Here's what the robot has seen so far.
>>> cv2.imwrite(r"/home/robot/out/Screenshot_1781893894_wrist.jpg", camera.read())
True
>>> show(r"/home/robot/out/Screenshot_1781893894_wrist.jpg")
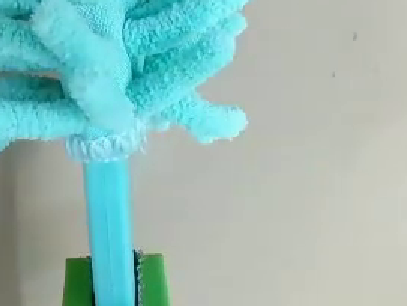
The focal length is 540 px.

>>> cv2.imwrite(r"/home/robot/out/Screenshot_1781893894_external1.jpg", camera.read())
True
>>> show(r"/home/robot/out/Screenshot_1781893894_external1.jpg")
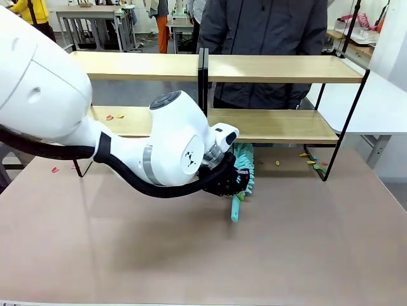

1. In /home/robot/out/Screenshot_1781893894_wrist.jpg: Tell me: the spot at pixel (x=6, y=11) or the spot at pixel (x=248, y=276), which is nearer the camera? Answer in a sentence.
The spot at pixel (x=6, y=11) is closest.
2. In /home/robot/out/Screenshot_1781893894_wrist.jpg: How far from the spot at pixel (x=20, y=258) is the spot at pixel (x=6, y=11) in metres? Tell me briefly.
Roughly 0.119 m in a straight line.
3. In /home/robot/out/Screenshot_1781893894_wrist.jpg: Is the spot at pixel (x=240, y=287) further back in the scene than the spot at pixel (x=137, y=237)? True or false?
True.
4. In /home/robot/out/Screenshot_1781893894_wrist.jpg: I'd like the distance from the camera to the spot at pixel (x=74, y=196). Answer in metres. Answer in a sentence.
It's 0.194 m away.
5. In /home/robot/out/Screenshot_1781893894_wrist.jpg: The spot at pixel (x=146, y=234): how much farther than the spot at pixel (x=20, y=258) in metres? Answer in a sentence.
It's 0.032 m farther away.
